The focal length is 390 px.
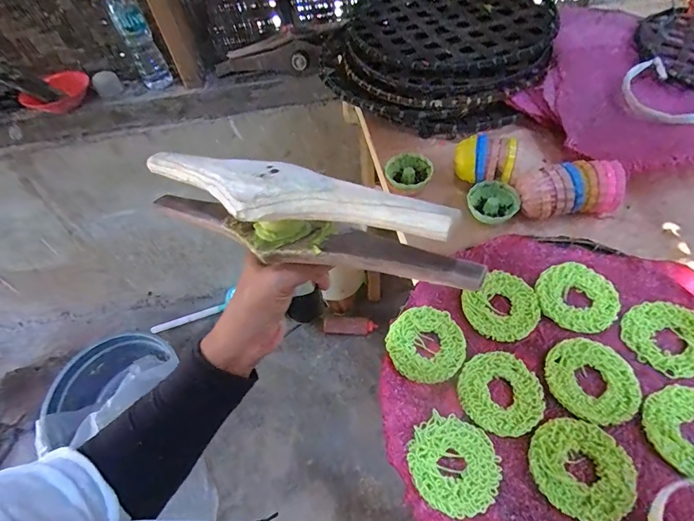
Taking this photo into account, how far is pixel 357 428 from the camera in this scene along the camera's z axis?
4.010 ft

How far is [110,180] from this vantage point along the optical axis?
1.042 metres

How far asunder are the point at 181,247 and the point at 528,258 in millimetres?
1160

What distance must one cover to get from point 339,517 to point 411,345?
96.5 cm

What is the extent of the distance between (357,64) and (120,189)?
0.770 m

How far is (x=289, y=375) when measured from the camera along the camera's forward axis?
54.04 inches

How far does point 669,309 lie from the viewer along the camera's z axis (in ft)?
1.322

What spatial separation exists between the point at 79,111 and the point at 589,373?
1116mm

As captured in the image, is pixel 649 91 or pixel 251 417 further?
pixel 251 417

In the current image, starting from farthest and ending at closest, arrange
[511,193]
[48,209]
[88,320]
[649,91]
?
[88,320] > [48,209] > [649,91] > [511,193]

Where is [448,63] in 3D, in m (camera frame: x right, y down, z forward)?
(0.155, -0.302, 0.601)

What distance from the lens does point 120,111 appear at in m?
0.947

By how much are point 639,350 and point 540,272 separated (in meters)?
0.117

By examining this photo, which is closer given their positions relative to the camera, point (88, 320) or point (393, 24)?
point (393, 24)

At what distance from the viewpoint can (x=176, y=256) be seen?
53.66 inches

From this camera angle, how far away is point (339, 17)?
906 mm

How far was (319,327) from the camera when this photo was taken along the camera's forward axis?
1424 millimetres

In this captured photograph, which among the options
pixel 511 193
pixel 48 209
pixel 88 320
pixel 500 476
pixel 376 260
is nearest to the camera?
pixel 376 260

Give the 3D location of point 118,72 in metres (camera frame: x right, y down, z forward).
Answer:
(-0.591, -0.487, 1.016)

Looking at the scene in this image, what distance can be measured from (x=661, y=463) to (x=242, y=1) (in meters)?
1.015

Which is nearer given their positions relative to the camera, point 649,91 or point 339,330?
point 649,91

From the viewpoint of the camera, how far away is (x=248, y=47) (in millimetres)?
881

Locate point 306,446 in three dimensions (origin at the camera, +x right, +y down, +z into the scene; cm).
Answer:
(-12.8, 57.8, 122.3)
